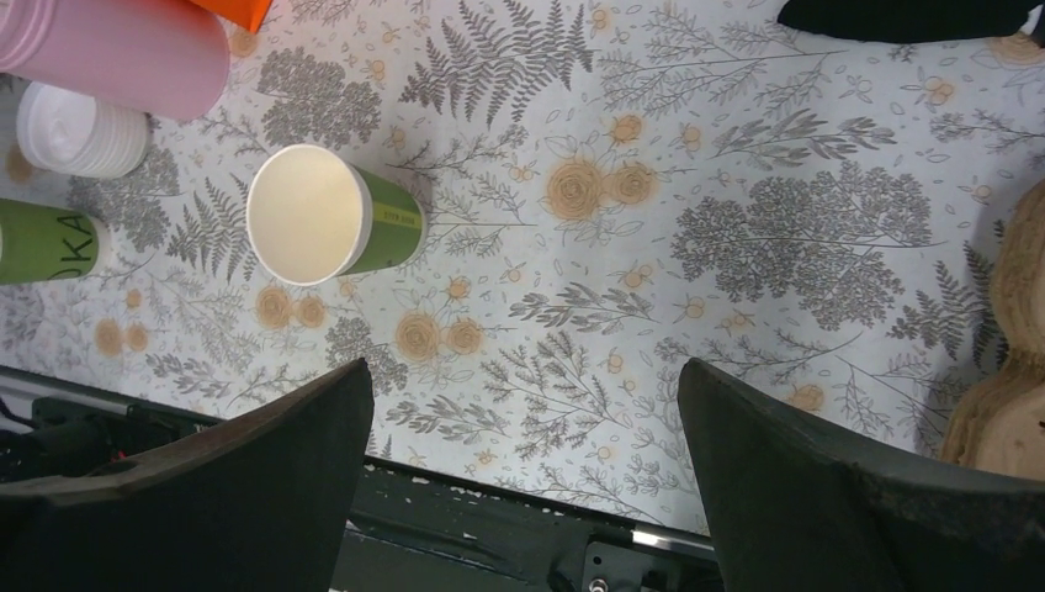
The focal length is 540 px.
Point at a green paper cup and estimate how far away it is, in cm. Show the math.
Pixel: (56, 247)
Endpoints: (55, 207), (55, 279)
Size in pixels = 279 - 207 = 72 px
Physical size ≈ 6.7 cm
Distance from the camera = focal length · physical size / size in pixels = 540 · 6.7 / 72 = 50.2 cm
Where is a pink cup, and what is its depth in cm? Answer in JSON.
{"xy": [136, 52], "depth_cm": 41.0}
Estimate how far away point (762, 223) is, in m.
0.355
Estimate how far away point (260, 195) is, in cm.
34.4
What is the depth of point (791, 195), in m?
0.348
